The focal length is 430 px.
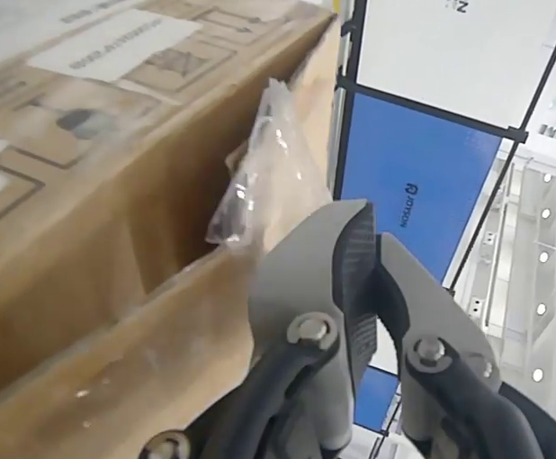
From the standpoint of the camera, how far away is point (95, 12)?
169mm

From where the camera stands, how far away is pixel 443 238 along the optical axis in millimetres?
2828

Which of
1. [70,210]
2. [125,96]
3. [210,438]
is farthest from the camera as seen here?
[125,96]

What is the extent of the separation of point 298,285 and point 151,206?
48 millimetres

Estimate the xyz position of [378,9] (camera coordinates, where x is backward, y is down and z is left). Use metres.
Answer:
(-2.186, -1.150, -0.507)

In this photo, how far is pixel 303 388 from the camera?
84 mm

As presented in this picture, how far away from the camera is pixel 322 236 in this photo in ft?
0.362

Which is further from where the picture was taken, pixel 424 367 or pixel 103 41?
pixel 103 41

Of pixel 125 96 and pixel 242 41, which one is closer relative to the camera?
pixel 125 96

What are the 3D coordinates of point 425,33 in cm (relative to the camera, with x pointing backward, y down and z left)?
(-212.7, -101.9, -74.4)

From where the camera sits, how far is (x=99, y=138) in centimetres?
11.4

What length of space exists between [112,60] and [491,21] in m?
2.287

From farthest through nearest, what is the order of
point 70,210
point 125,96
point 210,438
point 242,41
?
point 242,41 → point 125,96 → point 70,210 → point 210,438

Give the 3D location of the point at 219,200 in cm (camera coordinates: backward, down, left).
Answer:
(-15.7, -1.0, 2.0)

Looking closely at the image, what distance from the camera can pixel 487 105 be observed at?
2.167 meters

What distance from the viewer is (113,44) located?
0.495 feet

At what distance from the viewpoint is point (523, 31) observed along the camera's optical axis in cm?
187.7

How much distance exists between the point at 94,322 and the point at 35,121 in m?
0.052

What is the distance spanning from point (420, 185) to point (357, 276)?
8.924 feet

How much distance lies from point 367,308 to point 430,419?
37 mm

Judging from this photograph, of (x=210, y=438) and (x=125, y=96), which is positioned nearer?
(x=210, y=438)

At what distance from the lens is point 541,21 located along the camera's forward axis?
181.4cm

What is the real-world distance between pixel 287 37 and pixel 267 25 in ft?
0.039
